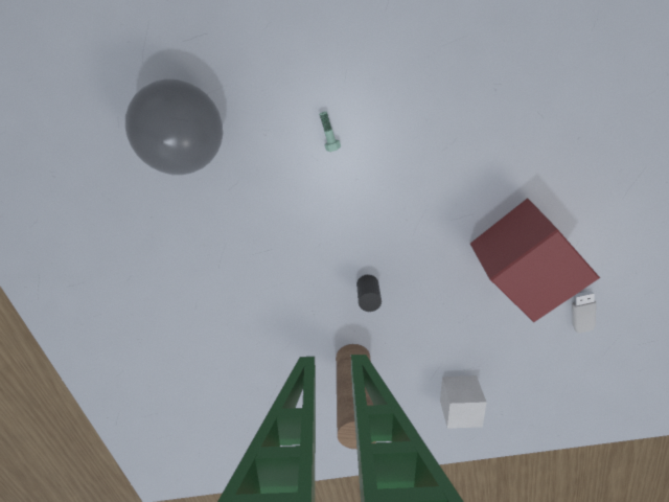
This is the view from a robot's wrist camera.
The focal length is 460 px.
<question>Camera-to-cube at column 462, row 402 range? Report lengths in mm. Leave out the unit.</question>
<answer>398</answer>
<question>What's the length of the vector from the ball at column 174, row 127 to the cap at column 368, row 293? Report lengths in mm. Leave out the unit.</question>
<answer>178</answer>
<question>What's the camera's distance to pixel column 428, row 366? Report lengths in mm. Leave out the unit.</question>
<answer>419</answer>
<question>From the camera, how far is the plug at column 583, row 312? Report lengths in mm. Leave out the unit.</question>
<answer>381</answer>
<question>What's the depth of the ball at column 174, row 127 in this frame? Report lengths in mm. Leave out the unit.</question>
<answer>256</answer>
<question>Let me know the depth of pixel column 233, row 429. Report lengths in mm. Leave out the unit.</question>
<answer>458</answer>
